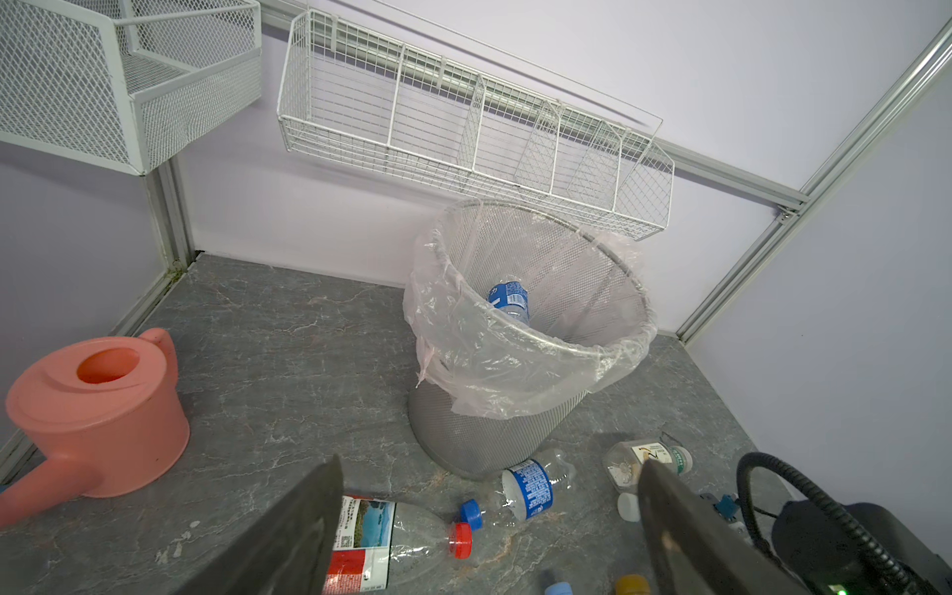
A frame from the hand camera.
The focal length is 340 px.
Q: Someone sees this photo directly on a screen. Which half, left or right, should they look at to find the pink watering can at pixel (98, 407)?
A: Left
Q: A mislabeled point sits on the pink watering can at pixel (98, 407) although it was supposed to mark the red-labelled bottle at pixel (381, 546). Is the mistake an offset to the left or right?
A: Left
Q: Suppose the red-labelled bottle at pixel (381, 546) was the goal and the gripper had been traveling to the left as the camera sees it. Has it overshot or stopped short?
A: Stopped short
